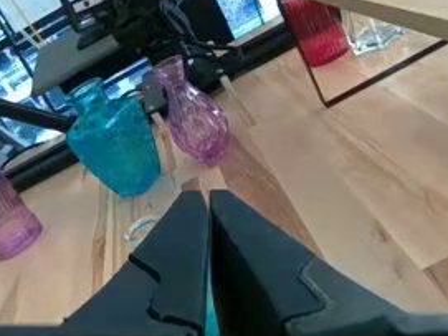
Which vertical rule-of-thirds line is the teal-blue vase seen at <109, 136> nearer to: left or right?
left
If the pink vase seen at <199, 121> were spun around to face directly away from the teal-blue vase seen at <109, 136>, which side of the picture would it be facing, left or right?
right
